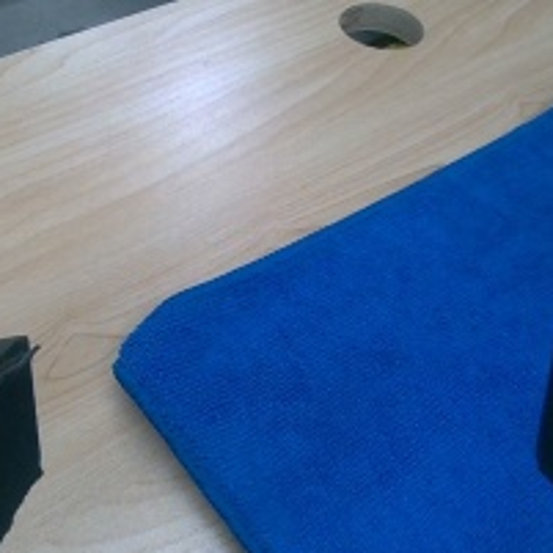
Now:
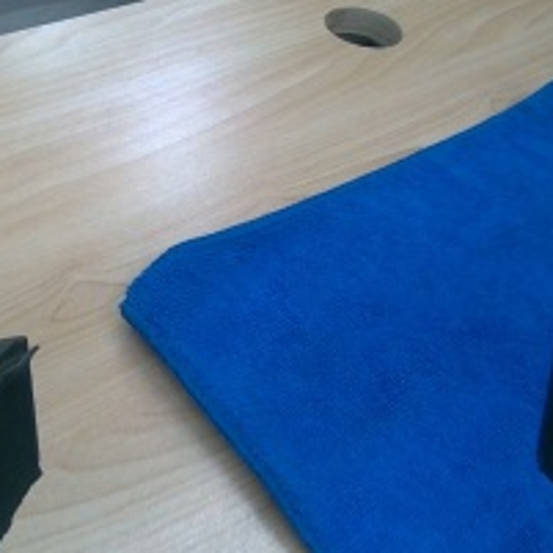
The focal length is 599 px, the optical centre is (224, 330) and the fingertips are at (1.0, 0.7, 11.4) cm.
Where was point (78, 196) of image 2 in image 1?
[76, 237]
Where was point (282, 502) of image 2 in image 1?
out of view
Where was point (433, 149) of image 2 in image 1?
[454, 167]
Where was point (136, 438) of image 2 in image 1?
[128, 510]
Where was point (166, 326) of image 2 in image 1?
[159, 389]
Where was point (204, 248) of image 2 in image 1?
[203, 297]
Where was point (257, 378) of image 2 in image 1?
[256, 441]
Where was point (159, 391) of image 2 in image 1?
[153, 457]
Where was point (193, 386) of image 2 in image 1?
[187, 458]
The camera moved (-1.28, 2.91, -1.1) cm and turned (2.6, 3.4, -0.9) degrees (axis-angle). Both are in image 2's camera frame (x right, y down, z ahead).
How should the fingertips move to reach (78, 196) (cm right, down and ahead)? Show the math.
Same point in image 1: (76, 237)
Lens distortion: small
Without the rotation = (76, 237) rotated by (-2.6, -3.4, 0.9) degrees = (40, 261)
Disparity in y = 261 - 196 = 65 px
Pixels from centre = 261 - 330 = -69 px
Depth = (focal length * move down - pixels from centre * move ahead) / disparity = (599 * 2.91 - (-69) * (-1.1)) / 65 = (1743.09 - 75.9) / 65 = 1667.19 / 65 = 25.6 cm
Right of the camera = (x - centre x) * depth / focal length = (78 - 224) * 25.6 / 599 = -6.2 cm
Down from the camera = (y - centre y) * depth / focal length = (196 - 330) * 25.6 / 599 = -5.7 cm
Offset = (right, down, depth) - fingertips = (-6.2, -5.7, 25.6) - (1.0, 0.7, 11.4) = (-7.2, -6.4, 14.2) cm
Is that point where the fingertips would close? no
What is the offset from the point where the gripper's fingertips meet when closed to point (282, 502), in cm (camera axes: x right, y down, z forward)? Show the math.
Same point in image 1: out of view, so can't triangulate
Depth by eye: about 18.0 cm
Right of the camera = (x - centre x) * depth / focal length = (282 - 224) * 18.0 / 599 = 1.7 cm
Down from the camera = (y - centre y) * depth / focal length = (502 - 330) * 18.0 / 599 = 5.2 cm
Offset = (right, down, depth) - fingertips = (1.7, 5.2, 18.0) - (1.0, 0.7, 11.4) = (0.7, 4.5, 6.6) cm
Is that point where the fingertips would close? no
